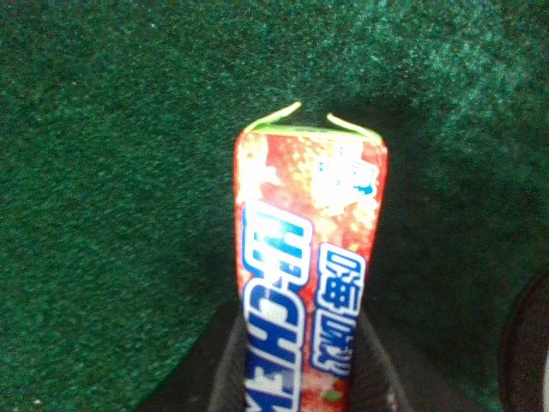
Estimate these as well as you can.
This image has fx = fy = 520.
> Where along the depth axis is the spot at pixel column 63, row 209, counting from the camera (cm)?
14.9 cm.
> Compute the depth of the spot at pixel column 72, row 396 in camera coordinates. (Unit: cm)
14.9 cm.
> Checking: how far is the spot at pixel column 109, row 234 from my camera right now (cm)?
14.8 cm.
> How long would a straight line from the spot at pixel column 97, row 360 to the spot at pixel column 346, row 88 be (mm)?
104 mm.
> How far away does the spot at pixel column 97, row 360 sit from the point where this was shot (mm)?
149 mm.
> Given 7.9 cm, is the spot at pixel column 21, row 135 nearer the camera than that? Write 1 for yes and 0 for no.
0
